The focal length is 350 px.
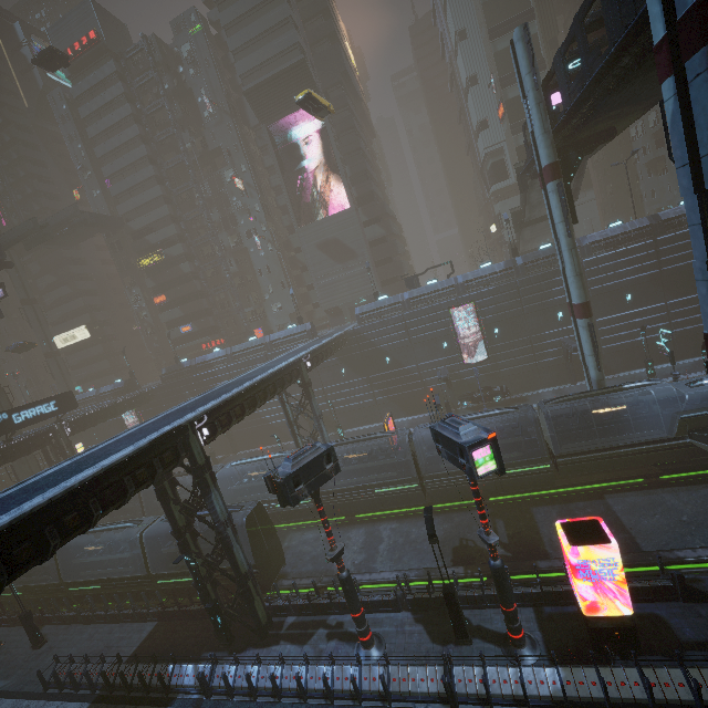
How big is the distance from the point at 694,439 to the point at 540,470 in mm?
8099

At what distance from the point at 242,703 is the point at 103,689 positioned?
853 centimetres

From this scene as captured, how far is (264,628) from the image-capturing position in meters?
18.0

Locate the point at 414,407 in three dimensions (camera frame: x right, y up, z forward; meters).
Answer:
(7.10, -6.32, 41.69)

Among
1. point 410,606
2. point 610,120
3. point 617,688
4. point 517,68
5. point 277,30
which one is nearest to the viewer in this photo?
point 617,688

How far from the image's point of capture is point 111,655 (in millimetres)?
20000

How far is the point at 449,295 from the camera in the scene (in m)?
38.3

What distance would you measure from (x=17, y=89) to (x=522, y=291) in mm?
91584

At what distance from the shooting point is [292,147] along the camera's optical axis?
67.1 metres

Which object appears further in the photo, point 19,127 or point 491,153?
point 19,127

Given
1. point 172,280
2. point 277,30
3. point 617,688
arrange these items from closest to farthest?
point 617,688 < point 277,30 < point 172,280

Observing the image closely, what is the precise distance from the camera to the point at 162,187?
54.3 meters

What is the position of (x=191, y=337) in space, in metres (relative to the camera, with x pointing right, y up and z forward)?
(-26.88, 2.66, 58.72)

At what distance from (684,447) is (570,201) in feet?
52.8

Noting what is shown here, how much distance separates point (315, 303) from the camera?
57.1m

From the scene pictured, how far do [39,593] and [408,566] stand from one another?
2769 centimetres

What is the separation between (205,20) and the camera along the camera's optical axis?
171 feet

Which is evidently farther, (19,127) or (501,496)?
(19,127)

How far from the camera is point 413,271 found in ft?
237

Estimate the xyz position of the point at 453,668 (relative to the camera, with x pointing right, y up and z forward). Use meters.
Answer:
(3.67, -11.68, 13.13)

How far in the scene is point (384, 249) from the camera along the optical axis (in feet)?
171

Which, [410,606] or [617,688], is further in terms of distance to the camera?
[410,606]

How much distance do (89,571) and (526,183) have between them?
151 feet
